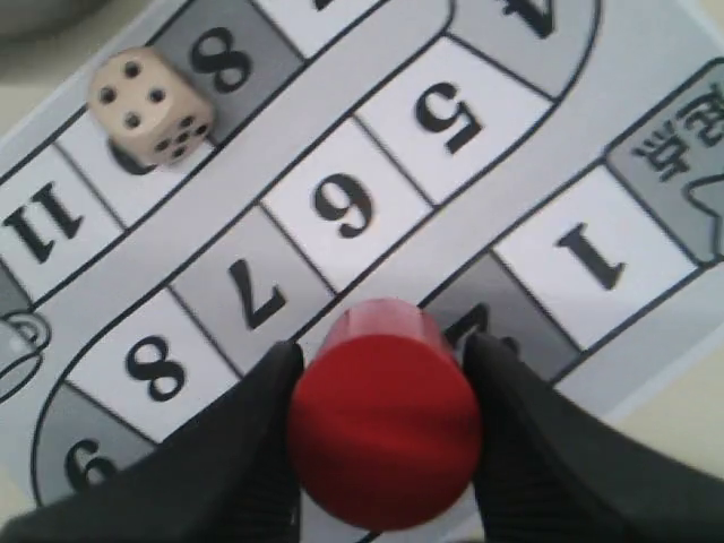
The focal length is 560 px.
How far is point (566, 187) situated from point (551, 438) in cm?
12.7

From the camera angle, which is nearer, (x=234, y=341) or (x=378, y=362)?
(x=378, y=362)

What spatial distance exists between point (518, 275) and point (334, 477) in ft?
0.37

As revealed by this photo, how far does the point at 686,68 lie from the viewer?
18.2cm

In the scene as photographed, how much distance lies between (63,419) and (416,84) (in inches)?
6.88

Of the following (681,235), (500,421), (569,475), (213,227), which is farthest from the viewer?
(213,227)

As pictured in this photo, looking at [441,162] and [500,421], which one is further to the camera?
[441,162]

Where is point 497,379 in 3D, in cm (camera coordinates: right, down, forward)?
(2.3, 2.2, 9.4)

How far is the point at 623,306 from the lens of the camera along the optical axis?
18.2 cm

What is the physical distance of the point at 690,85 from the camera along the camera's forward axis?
0.18 m

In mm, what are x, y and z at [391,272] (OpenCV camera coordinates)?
(11, 8, 192)

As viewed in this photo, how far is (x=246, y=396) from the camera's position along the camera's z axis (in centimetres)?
9.0

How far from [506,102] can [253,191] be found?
9.2 centimetres

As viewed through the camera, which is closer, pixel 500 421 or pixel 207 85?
pixel 500 421

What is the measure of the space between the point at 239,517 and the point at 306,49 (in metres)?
0.17

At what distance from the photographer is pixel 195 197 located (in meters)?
0.20

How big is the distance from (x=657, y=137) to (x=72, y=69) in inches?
8.16

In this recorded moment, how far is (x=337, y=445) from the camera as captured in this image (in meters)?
0.09

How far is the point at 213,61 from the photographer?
20.3 cm

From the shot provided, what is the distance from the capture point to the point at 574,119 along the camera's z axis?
0.610ft

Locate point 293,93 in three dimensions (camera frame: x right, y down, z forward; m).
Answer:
(-0.024, -0.055, 0.199)

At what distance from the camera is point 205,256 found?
200 mm

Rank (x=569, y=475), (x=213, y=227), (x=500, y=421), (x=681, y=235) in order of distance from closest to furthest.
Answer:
(x=569, y=475) → (x=500, y=421) → (x=681, y=235) → (x=213, y=227)
